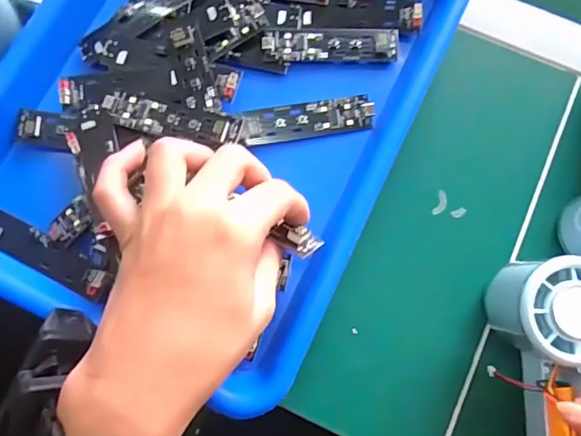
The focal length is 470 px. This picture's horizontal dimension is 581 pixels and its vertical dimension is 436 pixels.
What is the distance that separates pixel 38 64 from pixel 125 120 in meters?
0.077

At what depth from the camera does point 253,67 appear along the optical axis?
1.062 ft

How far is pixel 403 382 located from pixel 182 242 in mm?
181

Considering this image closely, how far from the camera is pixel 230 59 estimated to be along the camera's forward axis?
325mm

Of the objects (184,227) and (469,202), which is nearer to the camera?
(184,227)

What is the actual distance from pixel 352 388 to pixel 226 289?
0.141 metres

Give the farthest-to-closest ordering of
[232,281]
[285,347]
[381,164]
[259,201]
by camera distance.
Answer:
1. [381,164]
2. [285,347]
3. [259,201]
4. [232,281]

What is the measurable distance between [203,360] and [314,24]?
0.243 meters

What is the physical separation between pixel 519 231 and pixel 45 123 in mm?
327

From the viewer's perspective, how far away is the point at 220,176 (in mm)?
238

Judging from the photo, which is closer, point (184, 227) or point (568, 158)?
point (184, 227)

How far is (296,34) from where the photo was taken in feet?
1.076

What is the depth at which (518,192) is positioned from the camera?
329 millimetres

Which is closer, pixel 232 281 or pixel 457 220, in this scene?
pixel 232 281

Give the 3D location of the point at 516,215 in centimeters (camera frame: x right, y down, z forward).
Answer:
(15.5, -0.2, 32.6)

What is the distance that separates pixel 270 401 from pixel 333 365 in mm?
56

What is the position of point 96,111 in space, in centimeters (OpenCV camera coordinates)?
(-12.6, -6.9, 30.9)

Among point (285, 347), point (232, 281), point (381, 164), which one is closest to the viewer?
point (232, 281)

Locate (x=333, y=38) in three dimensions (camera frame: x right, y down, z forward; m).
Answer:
(0.030, -0.125, 0.329)

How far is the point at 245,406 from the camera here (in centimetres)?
26.2

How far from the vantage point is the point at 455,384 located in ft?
0.997

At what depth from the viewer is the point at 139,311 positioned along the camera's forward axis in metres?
0.207

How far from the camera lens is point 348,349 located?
0.308 meters
